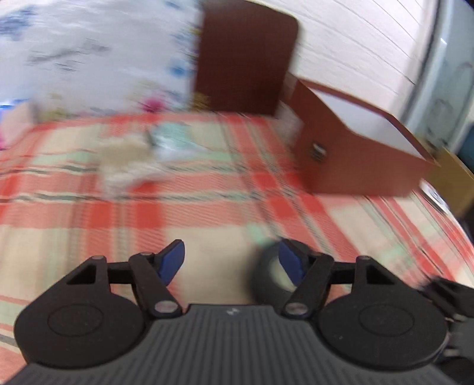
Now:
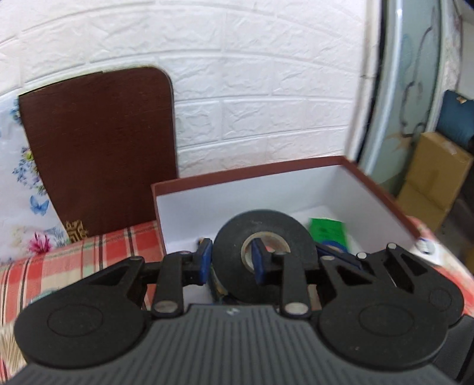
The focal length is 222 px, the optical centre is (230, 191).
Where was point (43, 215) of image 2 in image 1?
[179, 78]
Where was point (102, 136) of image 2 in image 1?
[252, 42]
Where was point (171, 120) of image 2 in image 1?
[294, 53]
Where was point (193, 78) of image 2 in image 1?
[309, 35]
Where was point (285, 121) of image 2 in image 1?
[351, 87]
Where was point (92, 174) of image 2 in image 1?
[235, 63]
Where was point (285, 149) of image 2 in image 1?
hidden
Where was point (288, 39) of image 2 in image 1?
[366, 35]
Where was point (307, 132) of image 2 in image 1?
hidden
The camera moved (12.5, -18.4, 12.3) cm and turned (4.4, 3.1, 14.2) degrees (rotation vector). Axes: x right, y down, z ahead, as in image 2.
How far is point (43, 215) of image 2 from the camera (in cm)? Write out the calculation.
Match in image 1: (179, 78)
Lens distortion: too large to triangulate
Depth by eye ~ 24.8 cm
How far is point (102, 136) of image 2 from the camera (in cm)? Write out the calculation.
Match in image 1: (252, 42)
Lens distortion: too large to triangulate
Depth by eye ~ 25.1 cm
